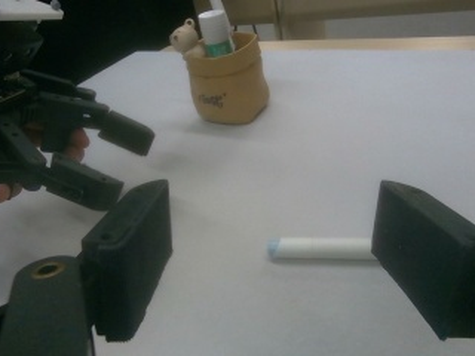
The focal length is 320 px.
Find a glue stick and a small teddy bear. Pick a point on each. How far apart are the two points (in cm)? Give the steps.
Glue stick: at (215, 25), depth: about 30.7 cm
Small teddy bear: at (184, 37), depth: about 31.1 cm
Offset in the image plane: about 3.2 cm
Depth offset = 31.1 - 30.7 = 0.4 cm
Total distance = sqrt(offset in the image plane^2 + depth offset^2) = sqrt(3.2^2 + 0.4^2) = 3.2 cm
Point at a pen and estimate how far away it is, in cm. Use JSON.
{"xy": [322, 248], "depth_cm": 19.4}
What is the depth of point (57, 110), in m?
0.234
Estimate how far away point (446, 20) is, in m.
1.601
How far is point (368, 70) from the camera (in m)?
0.386
